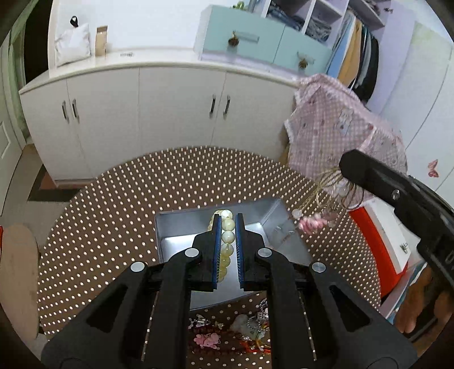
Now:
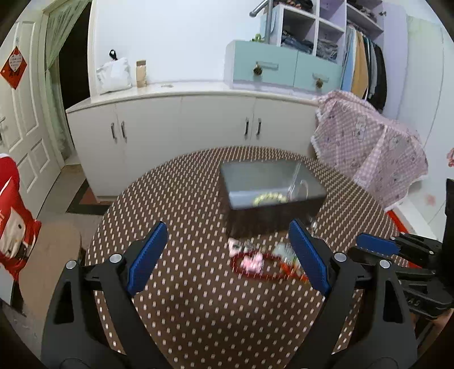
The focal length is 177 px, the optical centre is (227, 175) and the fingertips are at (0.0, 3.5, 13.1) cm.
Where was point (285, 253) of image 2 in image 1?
[246, 328]
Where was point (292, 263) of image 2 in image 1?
[253, 340]
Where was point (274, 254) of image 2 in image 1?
[233, 331]
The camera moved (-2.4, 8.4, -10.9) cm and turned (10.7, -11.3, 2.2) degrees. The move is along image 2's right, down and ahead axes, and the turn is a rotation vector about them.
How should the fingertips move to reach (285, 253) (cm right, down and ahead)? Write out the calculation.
Match in image 1: (246, 328)
Lens distortion: too large to triangulate
Estimated depth ≈ 20.6 cm
Right of the camera ≈ 7.5 cm
Down from the camera ≈ 10.1 cm
Offset = (right, down, depth) − fingertips = (7.5, 10.1, 20.6) − (0.0, 3.5, 13.1) = (7.5, 6.6, 7.5) cm
Between the fingers? no
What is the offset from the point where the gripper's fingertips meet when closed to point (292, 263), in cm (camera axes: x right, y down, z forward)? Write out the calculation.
Match in image 1: (253, 340)
Lens distortion: too large to triangulate
Estimated depth ≈ 19.4 cm
Right of the camera ≈ 8.2 cm
Down from the camera ≈ 11.2 cm
Offset = (right, down, depth) − fingertips = (8.2, 11.2, 19.4) − (0.0, 3.5, 13.1) = (8.2, 7.7, 6.3) cm
Between the fingers? no
